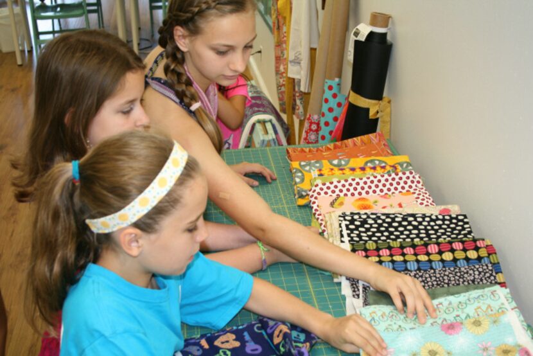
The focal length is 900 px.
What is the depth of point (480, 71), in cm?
163.6
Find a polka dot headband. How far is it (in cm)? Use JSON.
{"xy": [144, 196], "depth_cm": 131.8}
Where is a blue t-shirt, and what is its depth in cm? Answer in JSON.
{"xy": [149, 310], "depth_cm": 141.8}
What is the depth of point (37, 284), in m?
1.389
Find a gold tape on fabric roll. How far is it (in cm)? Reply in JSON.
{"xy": [375, 110], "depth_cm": 205.2}
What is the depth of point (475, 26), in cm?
163.6
